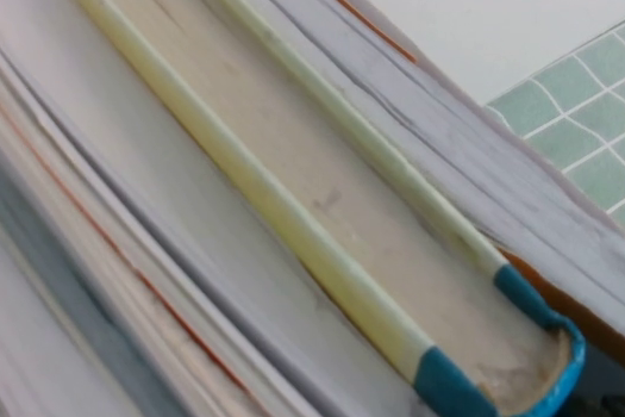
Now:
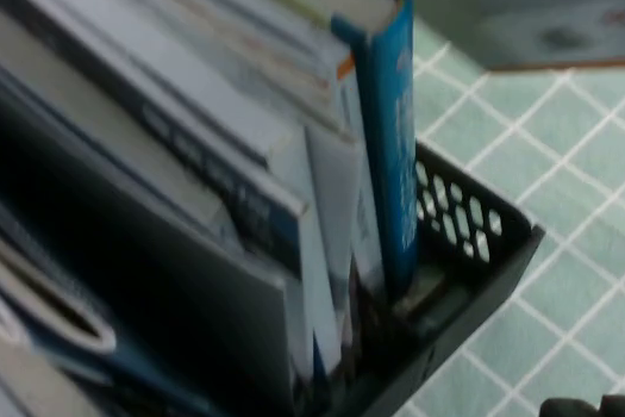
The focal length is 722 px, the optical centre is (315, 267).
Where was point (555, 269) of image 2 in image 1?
out of view
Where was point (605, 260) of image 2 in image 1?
out of view
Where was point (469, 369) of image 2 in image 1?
out of view
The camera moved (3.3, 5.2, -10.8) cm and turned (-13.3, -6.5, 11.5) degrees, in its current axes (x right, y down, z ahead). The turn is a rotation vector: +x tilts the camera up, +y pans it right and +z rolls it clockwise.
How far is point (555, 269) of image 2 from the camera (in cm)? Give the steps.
In image 1: out of view, so can't triangulate
Estimated depth ≈ 48.8 cm
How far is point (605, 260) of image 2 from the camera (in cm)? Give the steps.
In image 1: out of view, so can't triangulate
Estimated depth ≈ 48.7 cm
